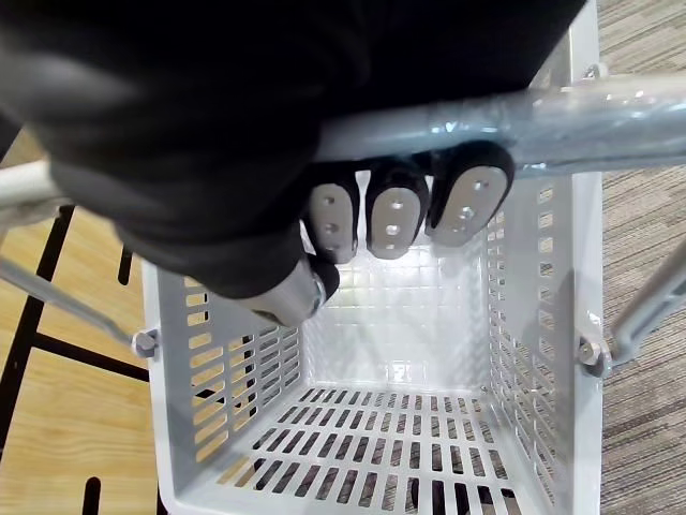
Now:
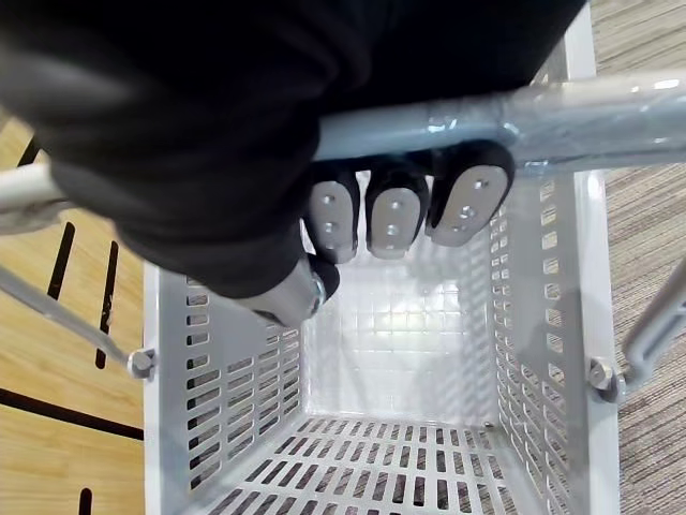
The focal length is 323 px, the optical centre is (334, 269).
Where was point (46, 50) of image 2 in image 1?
on the gripper
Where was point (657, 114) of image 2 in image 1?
on the gripper
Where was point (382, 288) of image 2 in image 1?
[436, 259]
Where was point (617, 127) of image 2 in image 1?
on the gripper
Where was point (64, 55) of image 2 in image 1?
on the gripper
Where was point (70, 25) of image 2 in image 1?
on the gripper
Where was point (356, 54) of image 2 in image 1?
on the gripper
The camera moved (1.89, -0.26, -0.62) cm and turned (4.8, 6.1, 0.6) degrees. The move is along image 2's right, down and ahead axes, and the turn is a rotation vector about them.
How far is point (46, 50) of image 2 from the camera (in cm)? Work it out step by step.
Same point in image 1: it moves with the camera, so can't triangulate
Depth ~ 3.8 cm
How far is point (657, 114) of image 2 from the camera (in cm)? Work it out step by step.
Same point in image 1: it moves with the camera, so can't triangulate
Depth ~ 6.2 cm
